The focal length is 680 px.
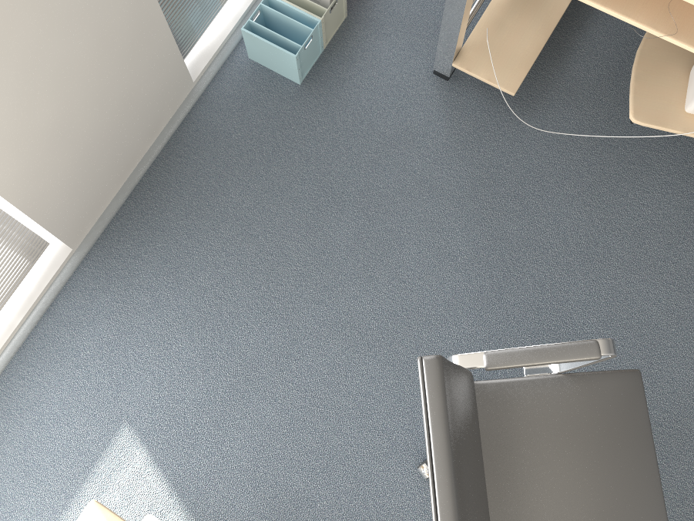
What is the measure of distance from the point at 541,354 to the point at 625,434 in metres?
0.38

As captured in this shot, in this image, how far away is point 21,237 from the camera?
2301 millimetres

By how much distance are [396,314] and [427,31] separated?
119 centimetres

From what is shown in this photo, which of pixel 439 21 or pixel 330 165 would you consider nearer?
pixel 330 165

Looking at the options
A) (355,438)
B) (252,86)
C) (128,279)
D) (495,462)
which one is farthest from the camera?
(252,86)

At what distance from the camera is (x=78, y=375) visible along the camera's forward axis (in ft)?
7.96

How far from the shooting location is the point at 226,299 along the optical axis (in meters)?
2.49

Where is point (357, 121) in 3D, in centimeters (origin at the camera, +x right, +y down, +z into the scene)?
(4, -55, 269)

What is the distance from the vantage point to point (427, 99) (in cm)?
271

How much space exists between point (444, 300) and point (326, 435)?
0.64 metres

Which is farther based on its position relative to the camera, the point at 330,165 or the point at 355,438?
the point at 330,165

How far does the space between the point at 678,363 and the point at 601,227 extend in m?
0.55

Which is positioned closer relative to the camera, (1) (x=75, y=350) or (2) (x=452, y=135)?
(1) (x=75, y=350)

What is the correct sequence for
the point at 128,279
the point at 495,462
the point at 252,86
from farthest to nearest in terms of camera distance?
the point at 252,86 > the point at 128,279 > the point at 495,462

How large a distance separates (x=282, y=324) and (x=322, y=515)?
2.19 feet

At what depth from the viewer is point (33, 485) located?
2.32 meters

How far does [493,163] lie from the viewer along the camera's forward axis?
263 centimetres

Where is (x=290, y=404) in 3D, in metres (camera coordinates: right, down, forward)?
(-0.20, 0.50, 2.38)

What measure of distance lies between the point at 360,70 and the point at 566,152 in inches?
34.1

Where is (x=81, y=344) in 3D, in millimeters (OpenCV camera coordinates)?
(-963, 303, 2459)

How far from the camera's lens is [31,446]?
236cm

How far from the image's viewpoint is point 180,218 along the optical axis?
8.49 ft

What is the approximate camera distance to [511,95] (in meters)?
2.71
